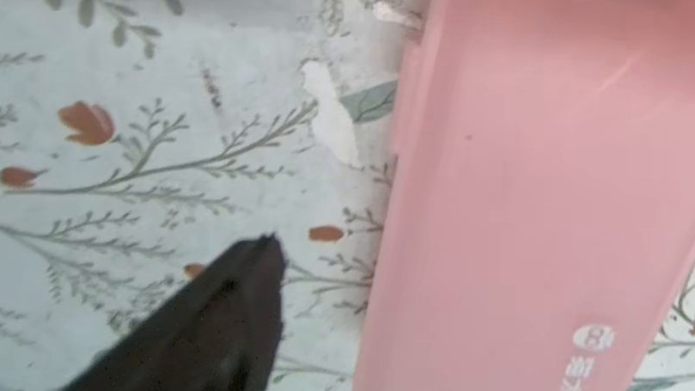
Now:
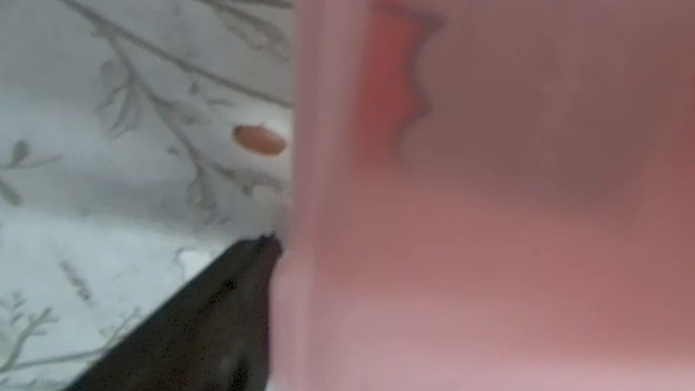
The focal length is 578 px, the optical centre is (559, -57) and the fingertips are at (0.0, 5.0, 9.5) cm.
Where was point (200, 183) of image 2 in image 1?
out of view
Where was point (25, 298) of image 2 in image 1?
[165, 105]
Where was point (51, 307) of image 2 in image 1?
[185, 114]
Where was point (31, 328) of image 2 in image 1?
[163, 135]
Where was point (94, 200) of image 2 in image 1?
[243, 12]
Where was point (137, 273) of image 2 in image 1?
[265, 82]
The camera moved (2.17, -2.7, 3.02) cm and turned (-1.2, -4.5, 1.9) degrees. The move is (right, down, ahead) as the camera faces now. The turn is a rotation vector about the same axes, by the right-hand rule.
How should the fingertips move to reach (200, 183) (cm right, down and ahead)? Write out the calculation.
In image 1: out of view, so can't triangulate
Depth by eye ≈ 9.3 cm
Right of the camera ≈ -5.7 cm
Down from the camera ≈ 3.6 cm
From the fingertips = (right, down, depth) - fingertips = (-5.7, 3.6, 9.3) - (0.0, 5.0, 9.5) = (-5.7, -1.4, -0.2) cm
Would the fingertips close on that exact spot? no
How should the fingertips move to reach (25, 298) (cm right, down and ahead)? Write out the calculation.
In image 1: (165, 105)
Lens distortion: small
Corrected for the turn = (165, 105) rotated by (1.2, 4.5, -1.9) degrees = (235, 96)
Shift in x = 235 - 25 = 210 px
Pixels from centre = 235 - 559 = -324 px
Depth = (focal length · move right - pixels from centre · move ahead) / shift = (578 · 2.17 - (-324) · 3.02) / 210 = (1254.26 - (-978.48)) / 210 = 2232.74 / 210 = 10.6 cm
Right of the camera ≈ -9.8 cm
Down from the camera ≈ 6.1 cm
From the fingertips = (right, down, depth) - fingertips = (-9.8, 6.1, 10.6) - (0.0, 5.0, 9.5) = (-9.8, 1.1, 1.1) cm
Would the fingertips close on that exact spot? no
